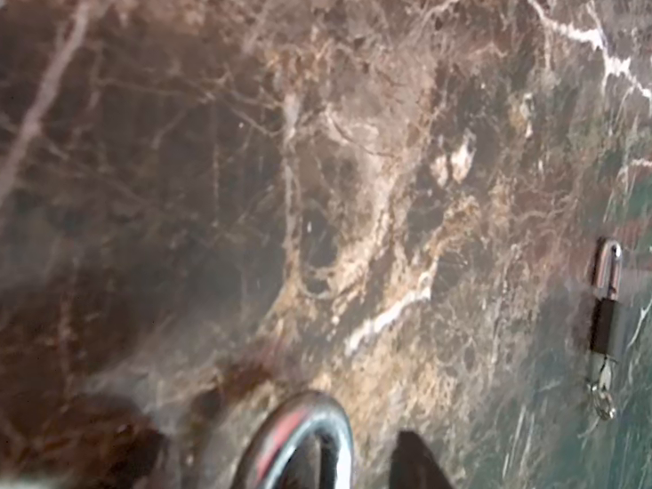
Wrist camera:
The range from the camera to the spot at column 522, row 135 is 0.221 m.
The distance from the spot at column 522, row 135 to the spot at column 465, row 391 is 0.086 m.
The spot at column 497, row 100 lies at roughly 0.197 m from the camera.
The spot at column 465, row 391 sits 0.213 m from the camera.
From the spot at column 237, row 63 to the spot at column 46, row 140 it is 0.037 m.
